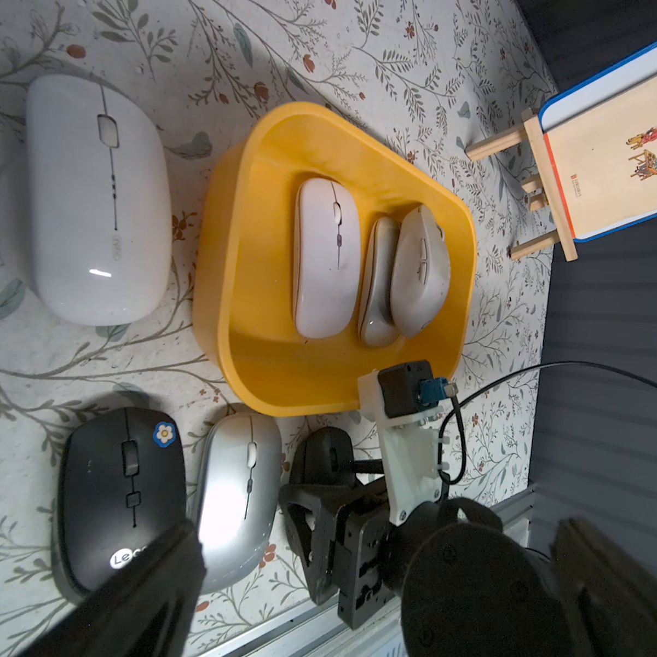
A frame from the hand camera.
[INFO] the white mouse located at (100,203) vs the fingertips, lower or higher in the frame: higher
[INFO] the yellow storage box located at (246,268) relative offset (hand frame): left: 8.7 centimeters / up: 0.9 centimeters / forward: 17.8 centimeters
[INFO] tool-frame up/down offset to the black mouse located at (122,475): down: 5.8 centimeters
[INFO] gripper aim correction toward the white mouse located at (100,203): left: 12.4 centimeters / up: 6.0 centimeters
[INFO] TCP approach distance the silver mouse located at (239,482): 10.5 centimeters
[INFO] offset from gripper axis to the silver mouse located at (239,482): left: 8.6 centimeters / down: 10.0 centimeters
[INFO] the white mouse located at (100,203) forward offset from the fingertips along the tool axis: 11.1 centimeters
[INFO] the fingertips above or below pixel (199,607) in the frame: above
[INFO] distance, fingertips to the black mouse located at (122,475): 15.7 centimeters
